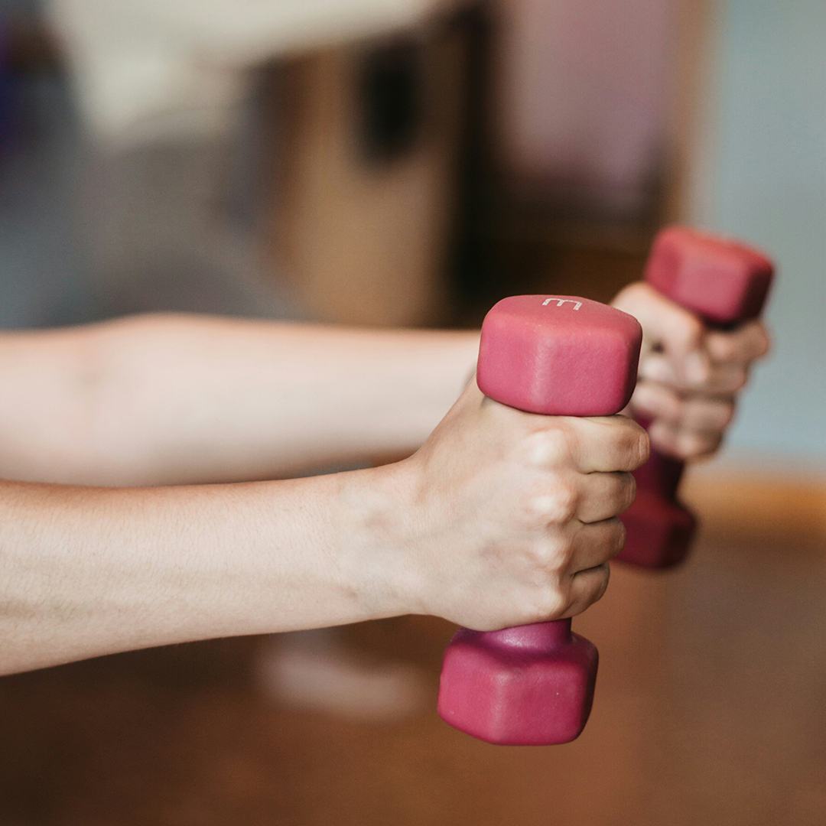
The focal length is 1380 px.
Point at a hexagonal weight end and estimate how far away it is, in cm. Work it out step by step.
Location: (559, 355)
Edge pixels: (480, 349), (635, 362)
Size in the image = √((635 - 480)² + (362 - 349)²) = 156 px
Actual size ≈ 5.8 cm
Depth = focal length · actual size / size in the image = 1380 · 5.8 / 156 = 51.3 cm
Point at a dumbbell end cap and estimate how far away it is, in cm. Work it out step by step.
Location: (519, 684)
Edge pixels: (439, 691), (596, 678)
Size in the image = √((596 - 439)² + (691 - 678)²) = 158 px
Actual size ≈ 6.3 cm
Depth = focal length · actual size / size in the image = 1380 · 6.3 / 158 = 55.0 cm
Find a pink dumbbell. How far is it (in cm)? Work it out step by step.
Location: (551, 385)
Edge pixels: (512, 742), (564, 296)
Size in the image = √((564 - 512)² + (742 - 296)²) = 449 px
Actual size ≈ 17.5 cm
Depth = focal length · actual size / size in the image = 1380 · 17.5 / 449 = 53.8 cm
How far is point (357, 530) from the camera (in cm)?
53.2
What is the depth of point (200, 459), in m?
0.79
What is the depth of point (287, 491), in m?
0.55
